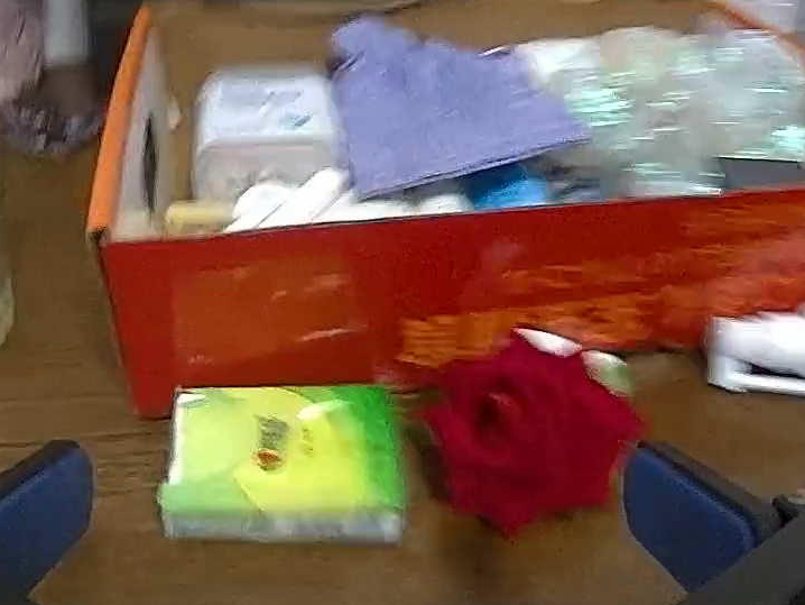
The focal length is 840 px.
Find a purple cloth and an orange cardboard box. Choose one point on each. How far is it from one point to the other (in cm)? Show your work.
Purple cloth: pixel (445, 107), depth ≈ 36.7 cm
Orange cardboard box: pixel (512, 298), depth ≈ 25.5 cm
Difference in the image plane ≈ 7.8 cm
Depth difference = 36.7 − 25.5 = 11.2 cm
Straight-line distance = √(difference in the image plane² + depth difference²) = √(7.8² + 11.2²) = 13.6 cm
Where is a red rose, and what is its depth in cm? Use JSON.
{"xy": [529, 432], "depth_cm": 22.0}
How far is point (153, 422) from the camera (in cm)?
25.8
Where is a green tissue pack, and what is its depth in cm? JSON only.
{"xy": [283, 463], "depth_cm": 22.2}
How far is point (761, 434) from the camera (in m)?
0.24
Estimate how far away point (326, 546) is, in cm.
21.3
